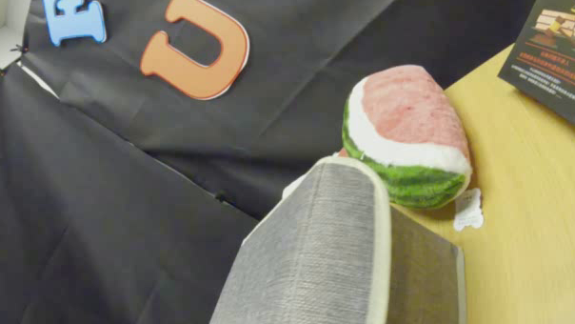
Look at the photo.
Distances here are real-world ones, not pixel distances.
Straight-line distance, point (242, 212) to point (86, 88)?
My estimate is 80.3 cm.
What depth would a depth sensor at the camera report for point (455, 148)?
About 28.8 cm.
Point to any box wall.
(426, 282)
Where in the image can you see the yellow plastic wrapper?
No yellow plastic wrapper in view, so I can't say.
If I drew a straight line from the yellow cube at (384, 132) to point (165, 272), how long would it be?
I don't see the yellow cube anywhere in the frame.
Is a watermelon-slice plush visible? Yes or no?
Yes
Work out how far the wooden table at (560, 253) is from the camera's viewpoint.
About 18.0 cm from the camera.
